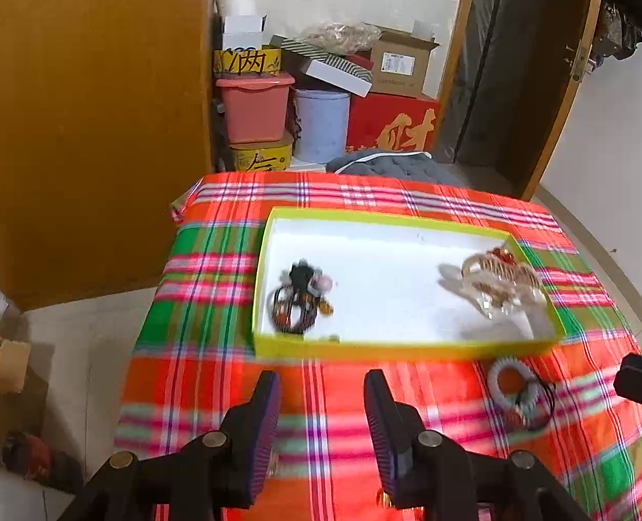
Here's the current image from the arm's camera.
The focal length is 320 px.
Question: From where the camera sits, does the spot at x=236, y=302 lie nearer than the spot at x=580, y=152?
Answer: Yep.

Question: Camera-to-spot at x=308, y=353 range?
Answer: Approx. 21.8 cm.

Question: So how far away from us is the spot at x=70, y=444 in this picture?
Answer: Approx. 50.3 cm.

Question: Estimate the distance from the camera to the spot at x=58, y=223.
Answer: Approx. 61.1 cm.

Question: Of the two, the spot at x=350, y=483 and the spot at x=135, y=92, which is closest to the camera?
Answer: The spot at x=350, y=483.

